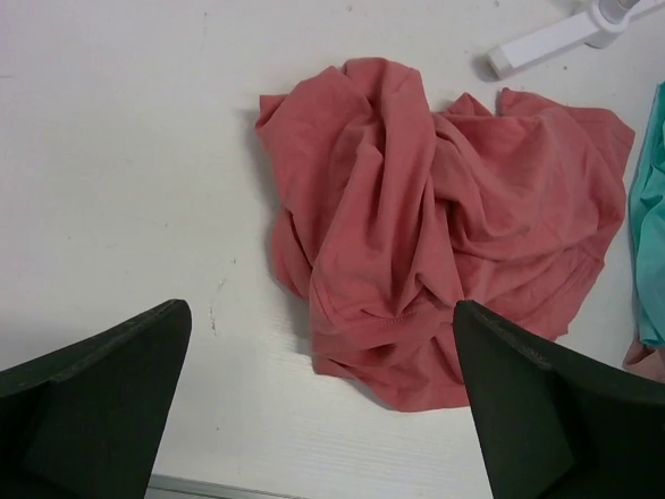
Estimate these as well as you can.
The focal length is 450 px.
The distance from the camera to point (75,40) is 38.4 cm.
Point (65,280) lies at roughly 34.0 cm from the camera.
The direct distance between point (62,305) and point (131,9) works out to 26.8 cm.
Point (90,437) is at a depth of 9.2 cm.
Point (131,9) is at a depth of 40.2 cm.
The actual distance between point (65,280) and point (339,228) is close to 21.5 cm.
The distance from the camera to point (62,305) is 33.5 cm.
